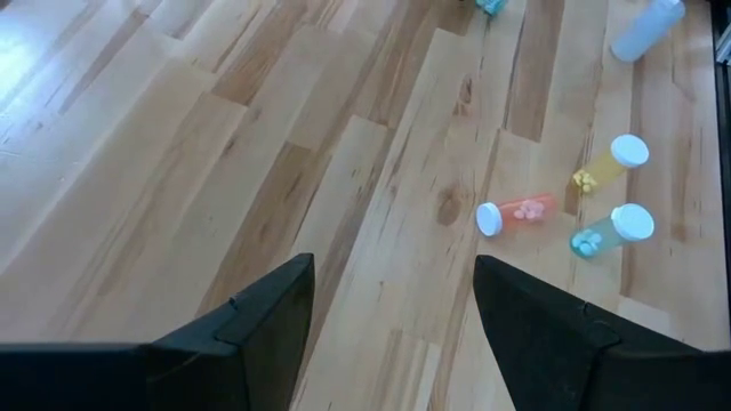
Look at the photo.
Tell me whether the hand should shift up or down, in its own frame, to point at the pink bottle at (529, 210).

Down.

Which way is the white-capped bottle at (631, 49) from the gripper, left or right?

Right.

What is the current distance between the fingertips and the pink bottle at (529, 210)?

247 mm.

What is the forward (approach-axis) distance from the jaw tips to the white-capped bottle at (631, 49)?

336 mm.

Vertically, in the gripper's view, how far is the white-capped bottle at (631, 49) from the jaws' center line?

Up 82 mm.

